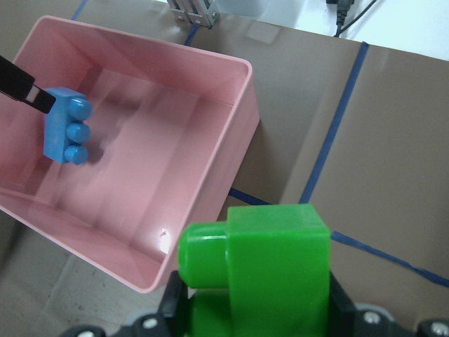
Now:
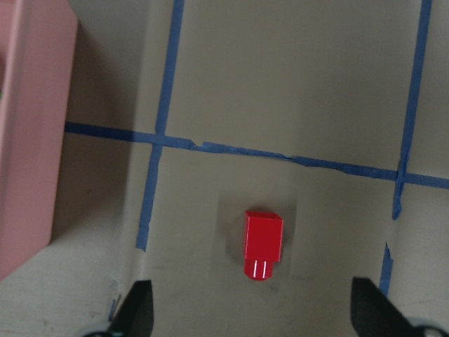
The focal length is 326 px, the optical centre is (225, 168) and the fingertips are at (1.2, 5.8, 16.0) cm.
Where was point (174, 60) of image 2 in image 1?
[323, 160]
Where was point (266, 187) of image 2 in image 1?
[386, 290]
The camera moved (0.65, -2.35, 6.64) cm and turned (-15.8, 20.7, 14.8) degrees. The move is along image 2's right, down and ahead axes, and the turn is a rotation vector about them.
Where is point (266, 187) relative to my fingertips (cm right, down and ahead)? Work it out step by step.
Same point in image 1: (386, 290)
Lens distortion: small
With the camera's turn undone = (386, 290) rotated by (15.8, -20.7, -14.8) degrees = (264, 164)
Parallax in y = 164 - 187 = -23 px
Pixels from centre = 164 - 168 = -4 px
Depth = (focal length * move down - pixels from centre * move ahead) / parallax = (326 * (-2.35) - (-4) * 6.64) / (-23) = (-766.1 - (-26.56)) / (-23) = -739.54 / (-23) = 32.2 cm
Right of the camera = (x - centre x) * depth / focal length = (266 - 225) * 32.2 / 326 = 4.0 cm
Down from the camera = (y - centre y) * depth / focal length = (187 - 168) * 32.2 / 326 = 1.9 cm
From the fingertips = (right, down, depth) - fingertips = (4.0, 1.9, 32.2) - (1.2, 5.8, 16.0) = (2.8, -3.9, 16.2) cm
Between the fingers? no
